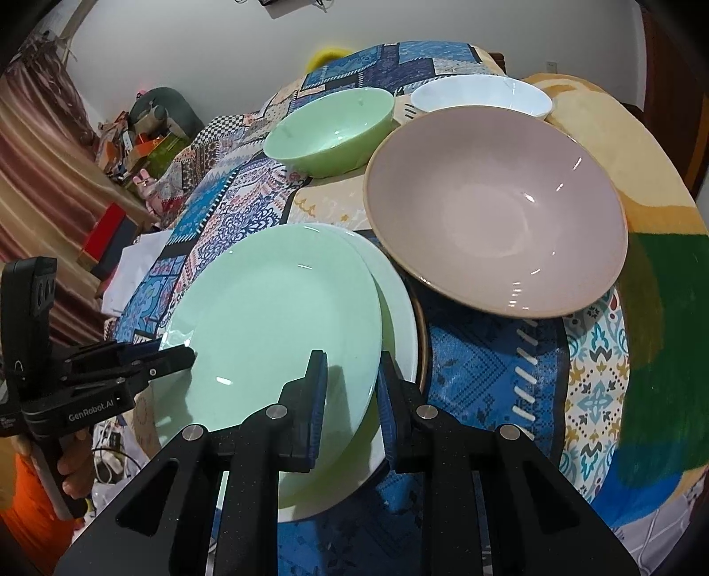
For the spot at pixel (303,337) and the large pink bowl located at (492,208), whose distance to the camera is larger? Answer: the large pink bowl located at (492,208)
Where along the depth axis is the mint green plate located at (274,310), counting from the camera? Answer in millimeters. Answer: 159 mm
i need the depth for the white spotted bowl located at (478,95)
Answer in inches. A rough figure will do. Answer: 9 in
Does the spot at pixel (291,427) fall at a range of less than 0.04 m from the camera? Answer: no
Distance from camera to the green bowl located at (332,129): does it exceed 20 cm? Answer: yes
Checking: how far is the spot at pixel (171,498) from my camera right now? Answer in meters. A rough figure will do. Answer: 0.04 m
